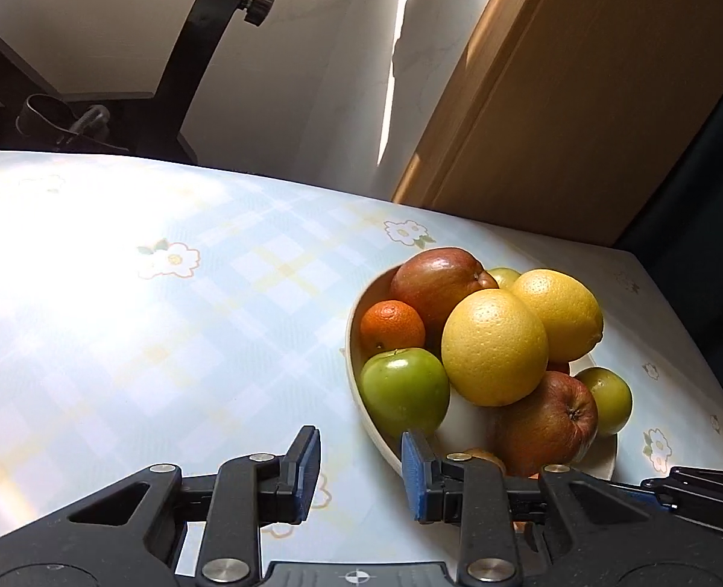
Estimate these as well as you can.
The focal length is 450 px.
From the camera's point of view, is the wooden panel at (578, 74) or the green apple at (406, 390) farther away?
Answer: The wooden panel
Tell me the distance from the camera to the table at (96, 315). In centimetres, please.
Answer: 22.7 cm
How far back from the lens is the plate at (470, 427) (centimetres)?
Answer: 26.1 cm
What's the camera's distance to the spot at pixel (154, 352) (centimetres)?
Answer: 22.6 cm
Which is nearer to the camera, would you say: the spot at pixel (536, 387) or the spot at pixel (369, 229)?
Answer: The spot at pixel (536, 387)
